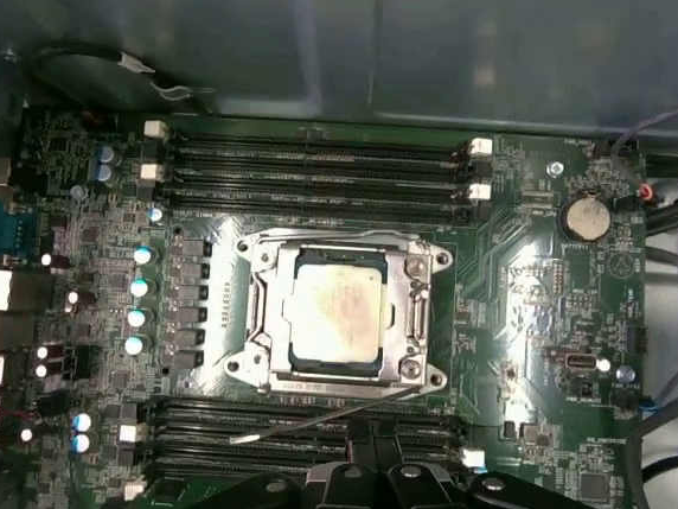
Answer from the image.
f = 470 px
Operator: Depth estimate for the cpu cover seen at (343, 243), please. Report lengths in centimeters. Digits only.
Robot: 21.8
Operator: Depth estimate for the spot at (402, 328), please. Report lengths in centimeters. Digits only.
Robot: 21.1
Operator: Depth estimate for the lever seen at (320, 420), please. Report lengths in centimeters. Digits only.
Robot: 21.3
